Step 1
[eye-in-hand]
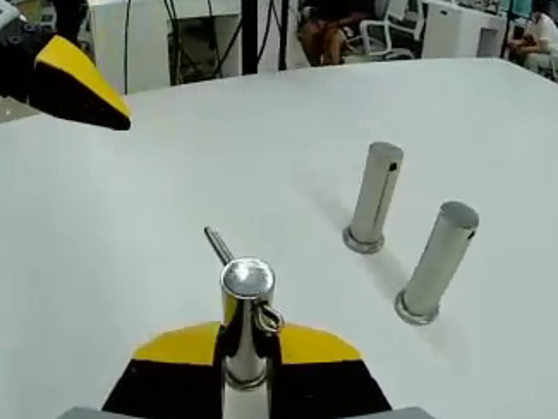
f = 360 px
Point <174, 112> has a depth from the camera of 14.3in.
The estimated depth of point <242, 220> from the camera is 9.2in.
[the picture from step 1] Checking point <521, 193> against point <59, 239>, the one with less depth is point <59, 239>.
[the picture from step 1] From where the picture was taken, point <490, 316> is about 7.0in away.
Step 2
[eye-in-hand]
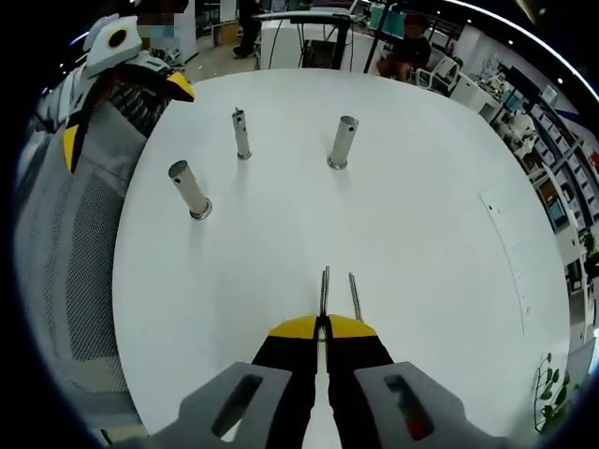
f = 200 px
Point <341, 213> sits 8.0in from the camera.
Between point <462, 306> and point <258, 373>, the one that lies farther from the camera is point <462, 306>.
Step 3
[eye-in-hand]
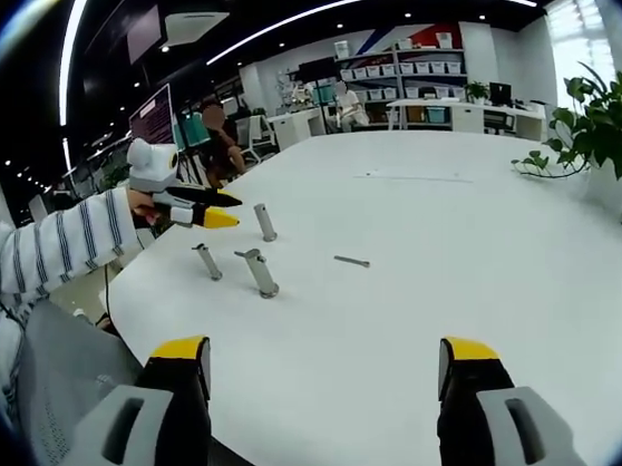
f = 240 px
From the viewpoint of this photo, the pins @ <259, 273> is 10.7in away.
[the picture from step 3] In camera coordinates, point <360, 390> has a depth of 6.6in.
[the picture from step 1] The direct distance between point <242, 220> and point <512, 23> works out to 162.7in.
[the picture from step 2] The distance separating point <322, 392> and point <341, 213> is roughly 6.8in.
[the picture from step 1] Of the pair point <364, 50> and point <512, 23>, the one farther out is point <512, 23>.
